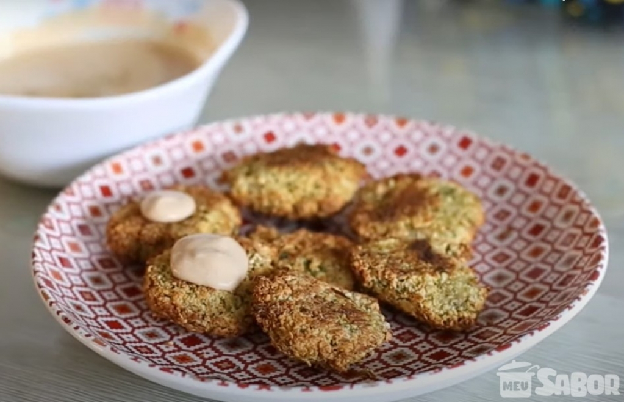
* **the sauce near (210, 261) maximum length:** 29 millimetres.
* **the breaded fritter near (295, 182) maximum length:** 61 millimetres.
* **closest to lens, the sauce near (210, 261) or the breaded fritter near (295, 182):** The sauce.
